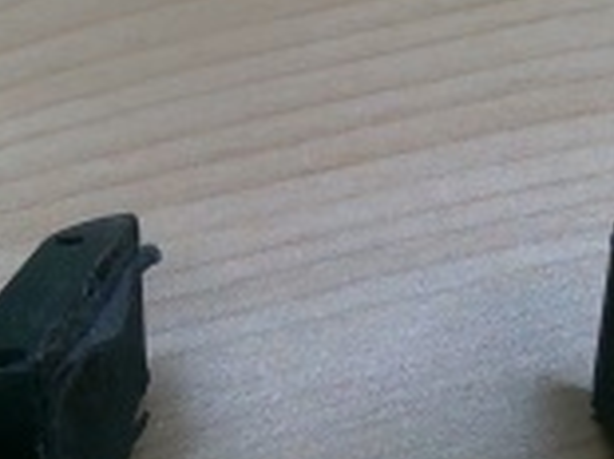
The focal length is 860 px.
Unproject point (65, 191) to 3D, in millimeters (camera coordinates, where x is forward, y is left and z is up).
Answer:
(125, 35, 5)

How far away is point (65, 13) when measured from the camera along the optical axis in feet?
0.482

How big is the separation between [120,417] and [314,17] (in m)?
0.086

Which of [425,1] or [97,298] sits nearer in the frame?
[97,298]

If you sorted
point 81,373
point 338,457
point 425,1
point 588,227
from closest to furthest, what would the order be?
point 81,373
point 338,457
point 588,227
point 425,1

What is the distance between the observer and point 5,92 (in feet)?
0.446

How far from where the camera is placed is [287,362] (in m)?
0.111

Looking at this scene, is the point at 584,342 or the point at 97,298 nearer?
the point at 97,298

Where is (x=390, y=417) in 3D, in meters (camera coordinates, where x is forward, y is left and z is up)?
(0.107, -0.010, -0.023)

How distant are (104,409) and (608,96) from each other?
98 millimetres

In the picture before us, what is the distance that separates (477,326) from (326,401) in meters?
0.023

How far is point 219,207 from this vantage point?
0.408 feet

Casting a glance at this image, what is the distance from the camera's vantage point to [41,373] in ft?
0.219

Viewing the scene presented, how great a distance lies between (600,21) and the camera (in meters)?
0.149

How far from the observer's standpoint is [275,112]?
135 millimetres

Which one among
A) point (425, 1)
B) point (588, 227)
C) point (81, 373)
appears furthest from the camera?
point (425, 1)

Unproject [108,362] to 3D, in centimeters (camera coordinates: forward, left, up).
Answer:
(8.1, 1.9, -1.3)

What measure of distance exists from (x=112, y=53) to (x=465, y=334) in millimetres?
74

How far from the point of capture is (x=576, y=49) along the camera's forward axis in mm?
145

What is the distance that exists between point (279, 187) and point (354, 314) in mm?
23

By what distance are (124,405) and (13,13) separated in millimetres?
86

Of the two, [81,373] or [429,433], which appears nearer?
[81,373]

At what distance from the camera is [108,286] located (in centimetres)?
8.4
